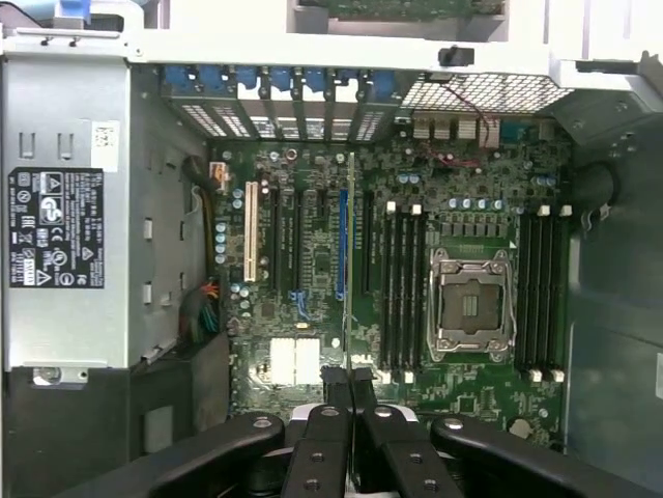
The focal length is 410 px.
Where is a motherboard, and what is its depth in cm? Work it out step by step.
Location: (376, 256)
Edges: (218, 270), (564, 282)
Apparent size = √((564 − 218)² + (282 − 270)²) = 346 px
Real size ≈ 31.4 cm
Distance from the camera = focal length × real size / apparent size = 410 × 31.4 / 346 = 37.2 cm
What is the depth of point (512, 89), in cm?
27.8
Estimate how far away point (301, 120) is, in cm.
30.1
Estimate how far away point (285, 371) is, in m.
0.361
